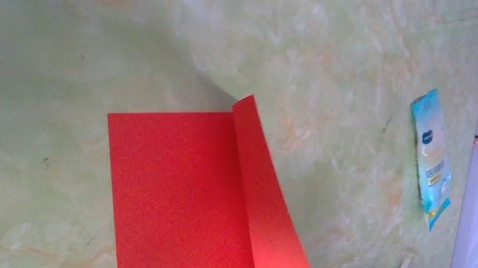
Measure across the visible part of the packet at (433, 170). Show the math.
True size ≈ 17.3 cm
Edge pixels: (426, 94), (438, 218)
Size in the image = sqrt((438 - 426)^2 + (218 - 94)^2) = 125 px
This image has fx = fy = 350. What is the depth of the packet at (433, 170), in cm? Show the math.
Distance from the camera = focal length * true size / size in the image = 350 * 17.3 / 125 = 48.4 cm
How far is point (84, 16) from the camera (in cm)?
15.2
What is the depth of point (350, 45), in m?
0.305
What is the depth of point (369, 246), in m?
0.377
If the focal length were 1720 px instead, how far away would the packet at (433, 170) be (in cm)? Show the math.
Distance from the camera = focal length * true size / size in the image = 1720 * 17.3 / 125 = 238.0 cm
